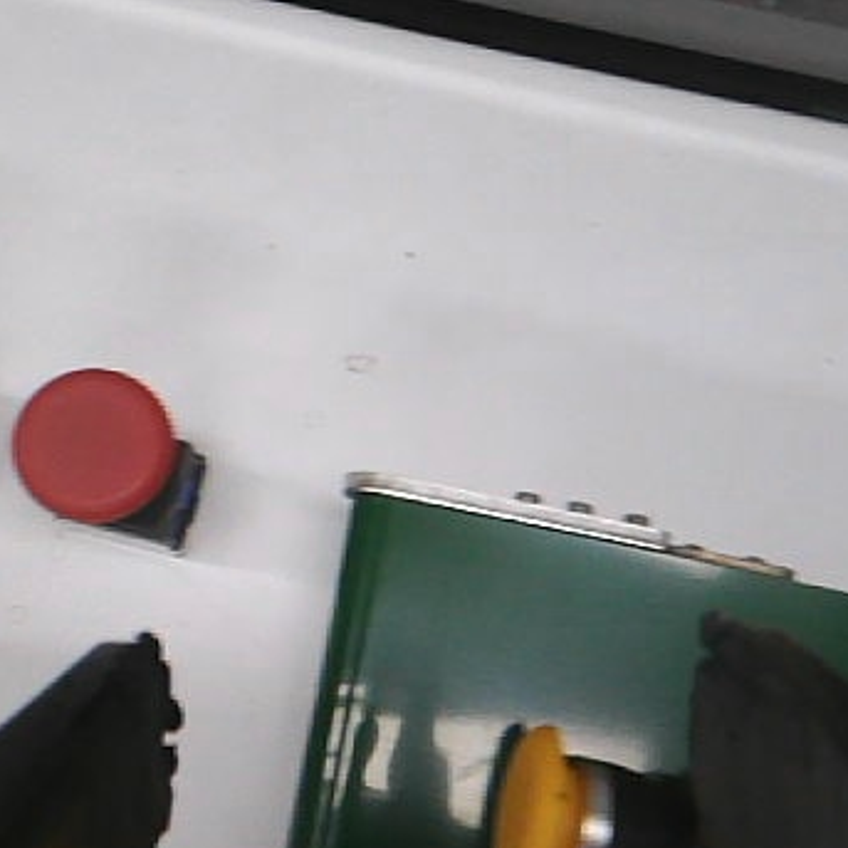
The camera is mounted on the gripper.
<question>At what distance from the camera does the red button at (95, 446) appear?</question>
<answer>29.4 cm</answer>
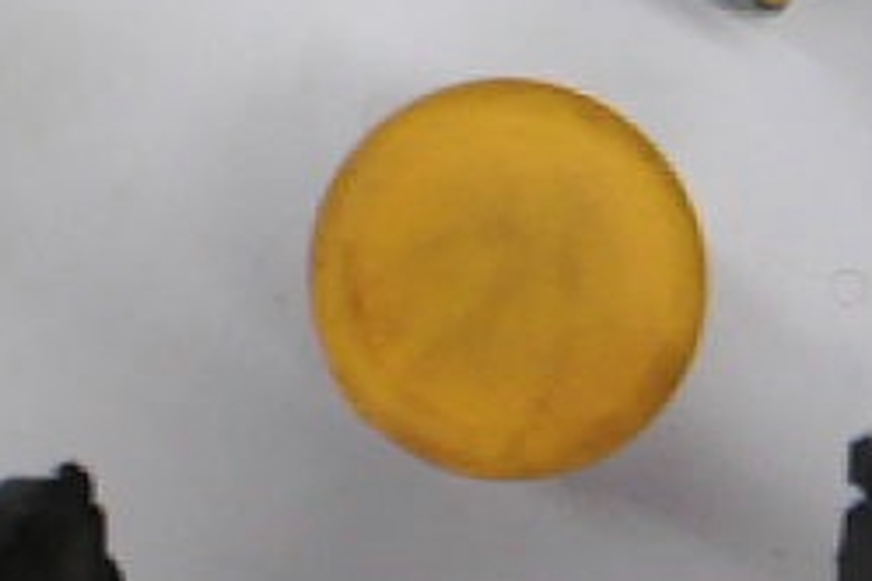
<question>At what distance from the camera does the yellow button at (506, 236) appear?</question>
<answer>16.3 cm</answer>
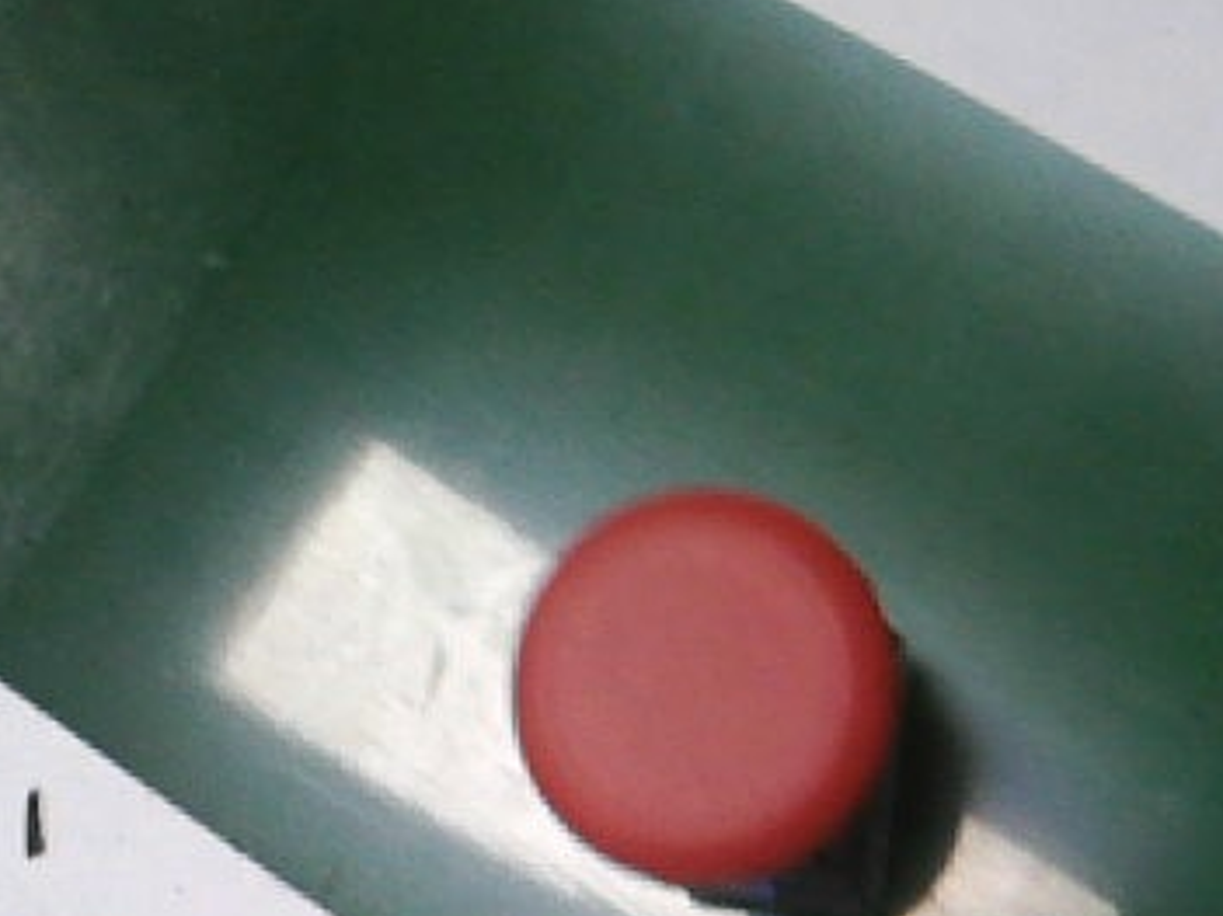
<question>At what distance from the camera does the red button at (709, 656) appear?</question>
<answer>16.1 cm</answer>
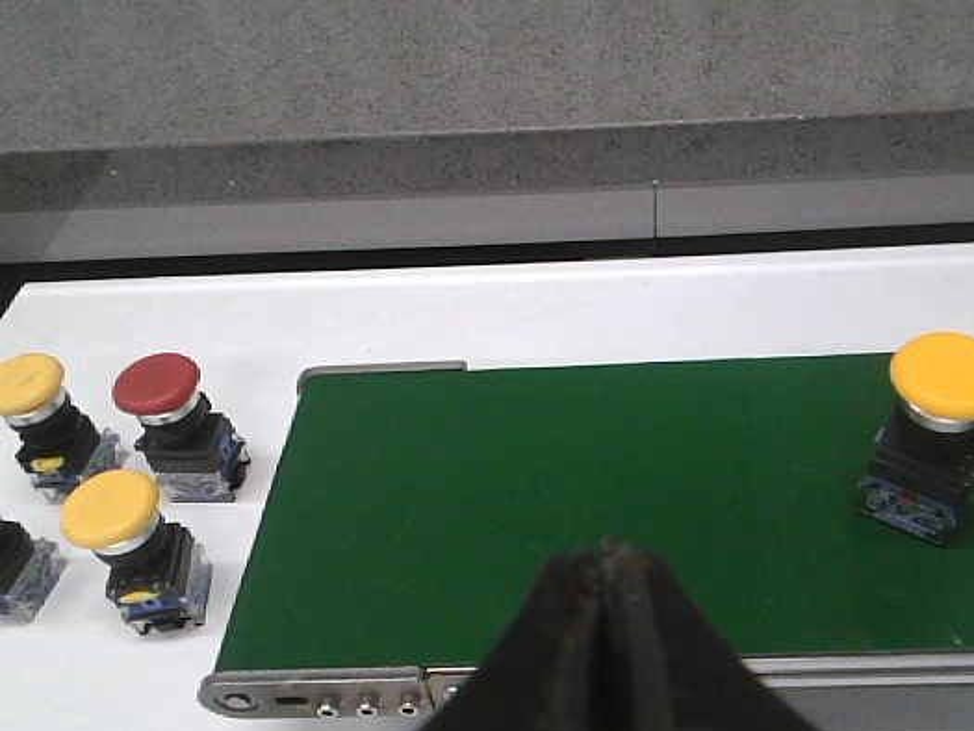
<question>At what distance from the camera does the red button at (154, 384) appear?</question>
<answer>41.7 cm</answer>
